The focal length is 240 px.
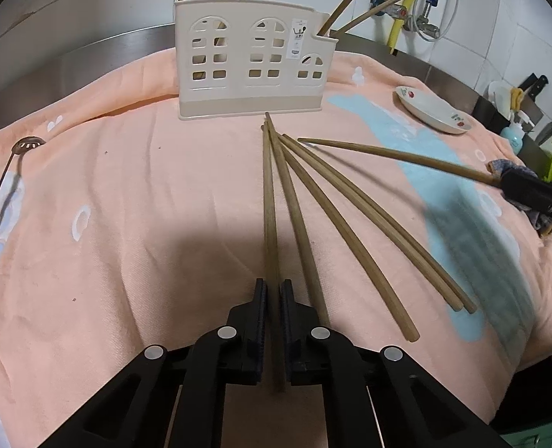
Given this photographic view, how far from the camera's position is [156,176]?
172 mm

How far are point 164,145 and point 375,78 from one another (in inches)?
17.73

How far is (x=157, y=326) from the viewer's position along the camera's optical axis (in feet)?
0.335

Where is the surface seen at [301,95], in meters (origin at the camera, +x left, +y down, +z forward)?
(-0.032, -0.165, 0.270)

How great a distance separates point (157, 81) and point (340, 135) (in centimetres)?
25.3

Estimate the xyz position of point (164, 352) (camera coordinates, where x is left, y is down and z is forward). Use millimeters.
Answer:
(38, 43, 65)

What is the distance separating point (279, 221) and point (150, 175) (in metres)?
0.113

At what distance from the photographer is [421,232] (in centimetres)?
17.3

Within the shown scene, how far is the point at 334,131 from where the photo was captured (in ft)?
0.865

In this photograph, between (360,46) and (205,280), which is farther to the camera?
(360,46)

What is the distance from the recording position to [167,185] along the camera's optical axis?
6.61 inches

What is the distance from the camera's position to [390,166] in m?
0.231

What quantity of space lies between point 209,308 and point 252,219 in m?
0.066

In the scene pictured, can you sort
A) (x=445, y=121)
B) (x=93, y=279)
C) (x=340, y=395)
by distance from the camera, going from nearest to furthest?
1. (x=340, y=395)
2. (x=93, y=279)
3. (x=445, y=121)

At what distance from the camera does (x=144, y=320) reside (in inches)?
4.04

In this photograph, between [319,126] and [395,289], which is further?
[319,126]

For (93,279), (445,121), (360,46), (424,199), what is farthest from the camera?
(445,121)

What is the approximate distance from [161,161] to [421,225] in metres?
0.233

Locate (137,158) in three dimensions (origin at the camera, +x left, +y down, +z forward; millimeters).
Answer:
(127, -61, 185)

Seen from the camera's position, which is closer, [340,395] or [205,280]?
[340,395]

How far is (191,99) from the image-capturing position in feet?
0.744

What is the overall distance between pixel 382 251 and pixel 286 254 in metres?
0.069

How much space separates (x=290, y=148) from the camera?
0.725 ft
